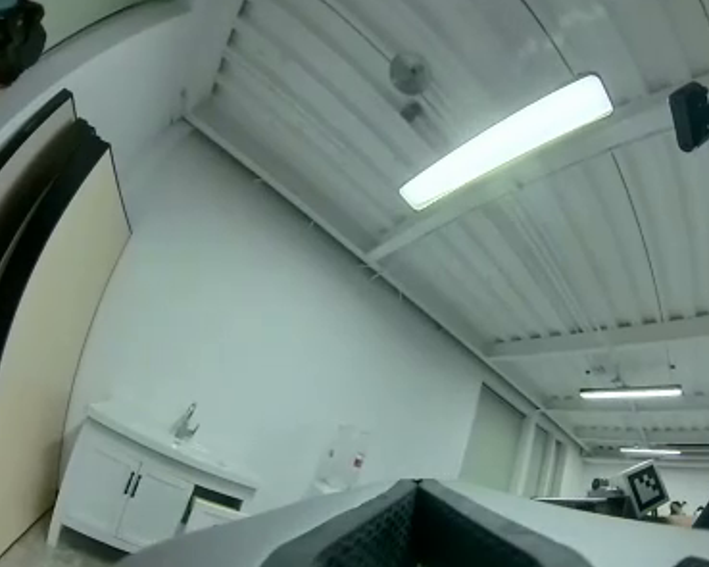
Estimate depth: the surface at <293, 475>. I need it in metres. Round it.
2.0 m
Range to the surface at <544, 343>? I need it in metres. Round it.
2.8 m
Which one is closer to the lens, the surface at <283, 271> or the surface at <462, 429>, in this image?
the surface at <283, 271>
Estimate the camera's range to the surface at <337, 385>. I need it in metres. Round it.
2.5 m
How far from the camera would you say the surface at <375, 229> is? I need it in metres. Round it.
2.8 m
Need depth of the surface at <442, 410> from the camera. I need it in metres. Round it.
3.0 m
